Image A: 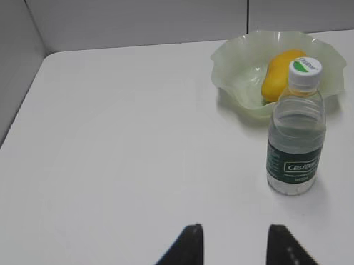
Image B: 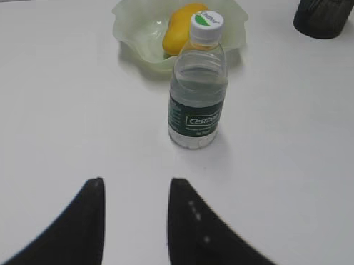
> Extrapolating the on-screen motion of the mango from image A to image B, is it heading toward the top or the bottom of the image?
the top
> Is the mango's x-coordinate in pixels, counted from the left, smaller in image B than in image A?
yes
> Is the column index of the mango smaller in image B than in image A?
yes
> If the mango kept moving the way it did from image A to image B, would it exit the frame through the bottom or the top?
the top
